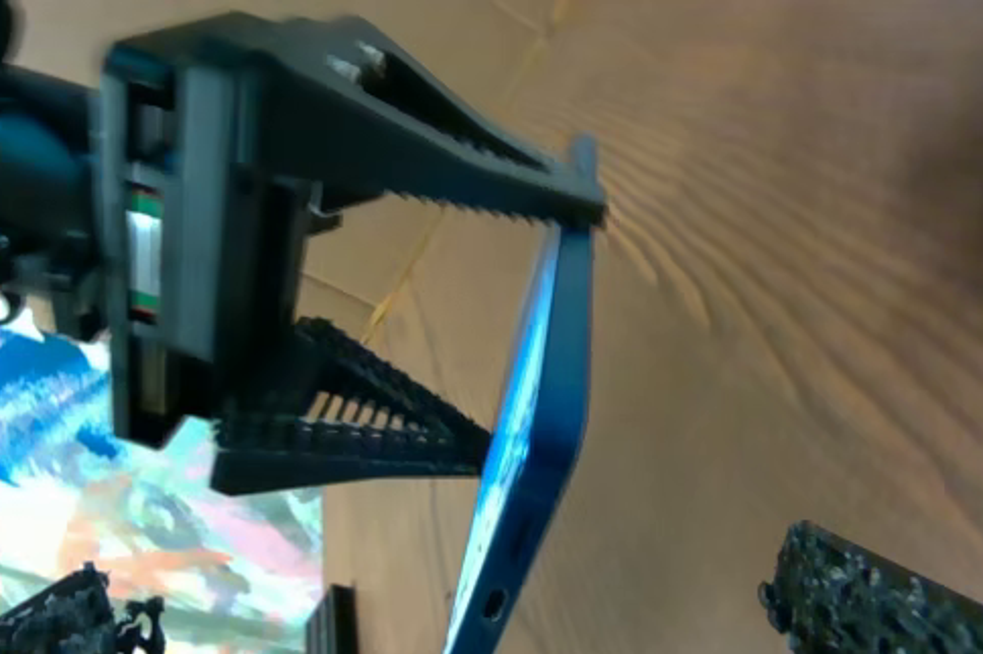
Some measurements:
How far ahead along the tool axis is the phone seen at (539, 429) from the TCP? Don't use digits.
One centimetre.
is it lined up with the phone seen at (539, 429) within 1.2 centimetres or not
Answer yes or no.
No.
